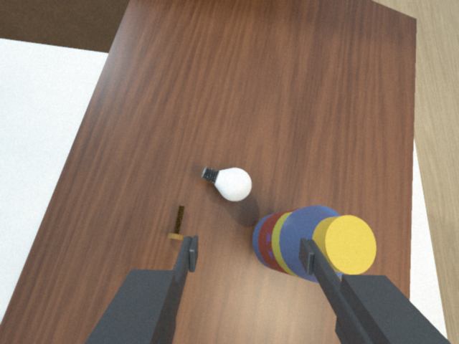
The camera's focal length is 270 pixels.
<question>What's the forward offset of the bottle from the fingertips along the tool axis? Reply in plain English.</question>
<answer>0.010 metres from the fingertips.</answer>
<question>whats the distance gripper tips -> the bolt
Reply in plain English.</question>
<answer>That's about 0.093 metres.</answer>
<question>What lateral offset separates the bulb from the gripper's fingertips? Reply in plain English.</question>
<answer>Roughly 0.009 metres to the left for the bulb.</answer>
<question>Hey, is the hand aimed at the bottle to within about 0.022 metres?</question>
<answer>No.</answer>
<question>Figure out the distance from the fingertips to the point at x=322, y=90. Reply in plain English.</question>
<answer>Around 0.209 metres to the point at x=322, y=90.</answer>
